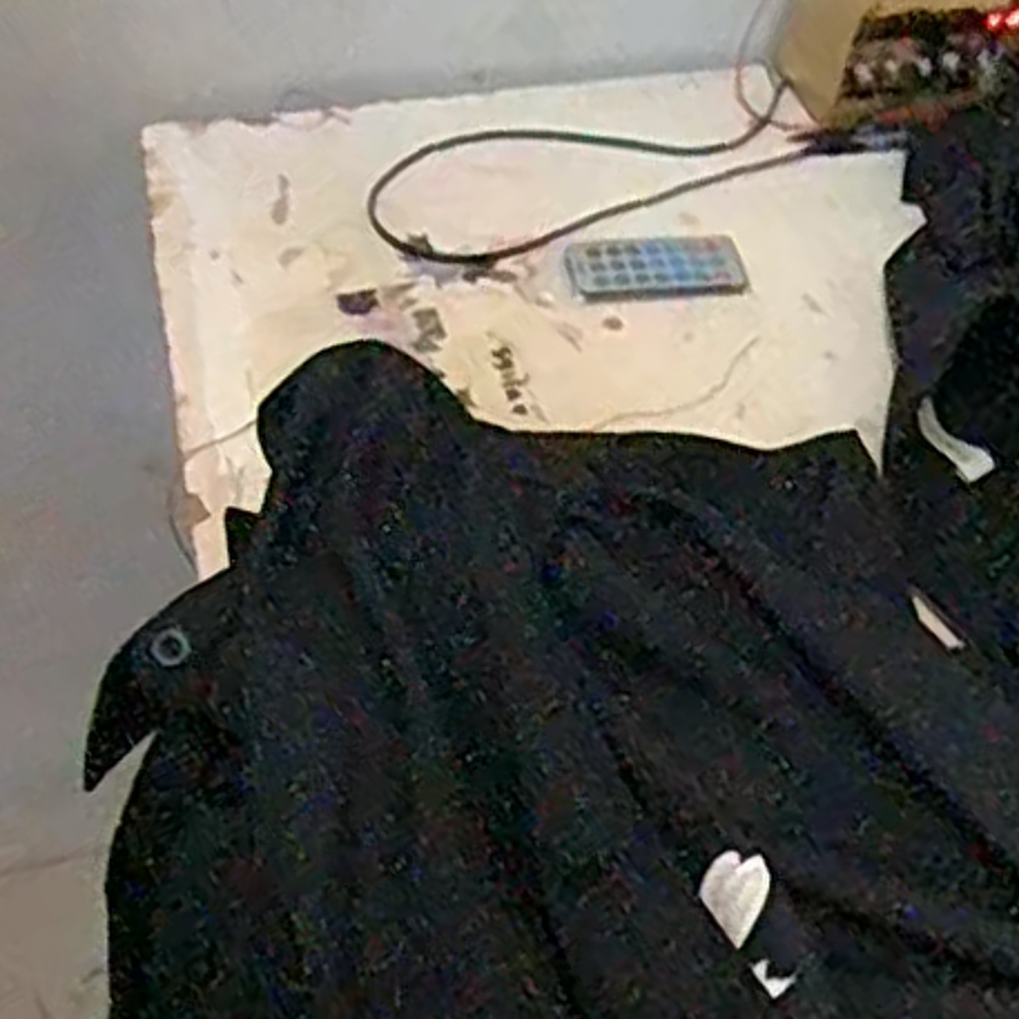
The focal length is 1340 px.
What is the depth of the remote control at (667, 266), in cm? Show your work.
Edge pixels: (565, 274), (744, 264)
Physical size across the line of sight ~ 8.9 cm
Apparent size = sqrt((744 - 565)**2 + (274 - 264)**2) = 179 px
Depth = focal length * physical size / apparent size = 1340 * 8.9 / 179 = 66.6 cm
